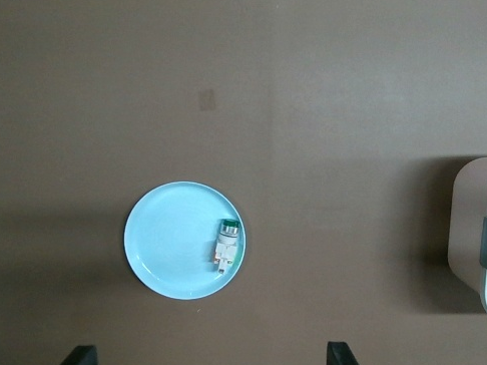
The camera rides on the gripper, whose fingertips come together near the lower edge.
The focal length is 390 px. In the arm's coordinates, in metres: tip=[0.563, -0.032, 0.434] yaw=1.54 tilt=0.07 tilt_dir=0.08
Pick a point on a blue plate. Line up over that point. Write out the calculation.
Blue plate: at (173, 222)
Spot straight below the gripper: (230, 201)
Offset right in the picture ≈ -0.087 m
Offset up in the picture ≈ -0.032 m
Picture right, in the arm's axes = (cos(yaw), sin(yaw)) = (cos(1.54), sin(1.54)) = (0.031, 1.000)
Picture up, in the arm's axes = (-sin(yaw), cos(yaw)) = (-1.000, 0.031)
Move = offset right · picture right + offset up · picture up = -0.087 · (0.031, 1.000) + (-0.032) · (-1.000, 0.031) = (0.029, -0.088) m
Target = tip + move = (0.563, -0.032) + (0.029, -0.088) = (0.592, -0.120) m
Distance to move = √(0.029² + (-0.088)²) = 0.093 m
Lined up before the move (within 0.02 m)? 0.093 ≥ 0.02, so no
